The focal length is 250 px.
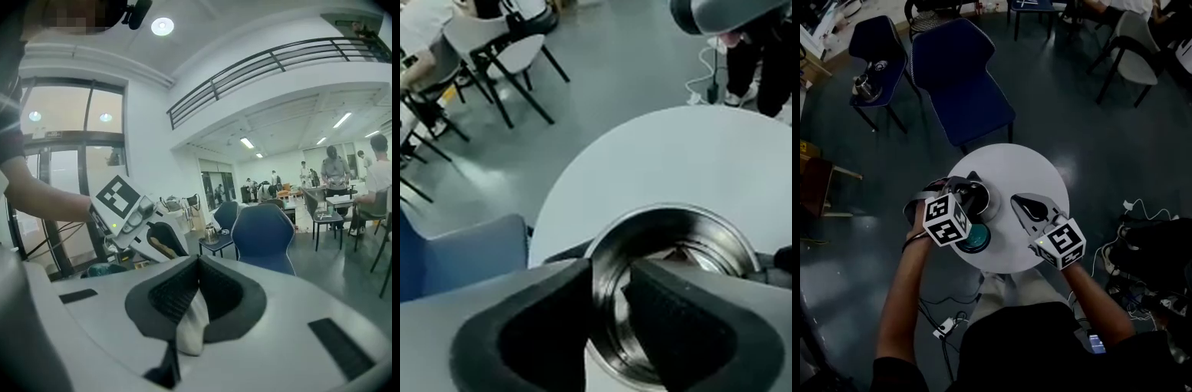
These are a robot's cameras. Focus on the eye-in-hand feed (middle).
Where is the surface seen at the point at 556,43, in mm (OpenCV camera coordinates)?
(-472, -1681, 2385)

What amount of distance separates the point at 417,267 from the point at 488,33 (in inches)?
60.80

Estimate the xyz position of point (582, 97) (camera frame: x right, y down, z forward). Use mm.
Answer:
(-113, -754, 1782)

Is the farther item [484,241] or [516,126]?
[516,126]

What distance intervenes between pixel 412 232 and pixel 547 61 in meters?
2.089

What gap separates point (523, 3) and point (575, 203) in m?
3.083

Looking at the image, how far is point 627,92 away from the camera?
1667 millimetres

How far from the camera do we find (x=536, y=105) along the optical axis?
1599mm

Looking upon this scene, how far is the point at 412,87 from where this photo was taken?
140.7 centimetres

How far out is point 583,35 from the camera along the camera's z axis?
2.304 meters

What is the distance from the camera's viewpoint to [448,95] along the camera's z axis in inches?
97.16

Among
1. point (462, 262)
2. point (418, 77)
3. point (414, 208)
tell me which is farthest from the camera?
point (414, 208)

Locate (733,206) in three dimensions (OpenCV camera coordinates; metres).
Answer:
(0.217, 0.024, 0.363)

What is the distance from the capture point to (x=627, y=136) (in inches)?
19.38

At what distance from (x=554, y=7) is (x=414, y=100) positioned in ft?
8.190

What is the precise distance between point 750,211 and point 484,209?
4.981ft

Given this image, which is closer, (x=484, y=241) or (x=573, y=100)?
(x=484, y=241)

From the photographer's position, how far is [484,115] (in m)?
2.060

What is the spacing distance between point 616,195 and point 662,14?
265.4cm

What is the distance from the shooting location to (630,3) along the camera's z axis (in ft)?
7.961

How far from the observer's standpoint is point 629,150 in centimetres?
47.5

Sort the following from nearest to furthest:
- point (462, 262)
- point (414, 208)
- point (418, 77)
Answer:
point (462, 262) < point (418, 77) < point (414, 208)

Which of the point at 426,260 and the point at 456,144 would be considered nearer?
the point at 426,260
